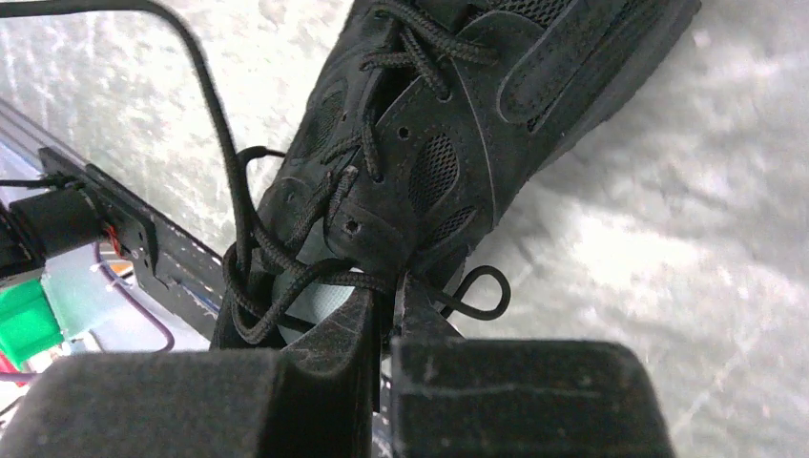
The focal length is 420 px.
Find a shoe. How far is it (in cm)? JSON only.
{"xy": [467, 86], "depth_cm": 12.1}
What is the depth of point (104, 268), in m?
0.51
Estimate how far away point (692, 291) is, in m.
0.17
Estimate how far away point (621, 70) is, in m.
0.12
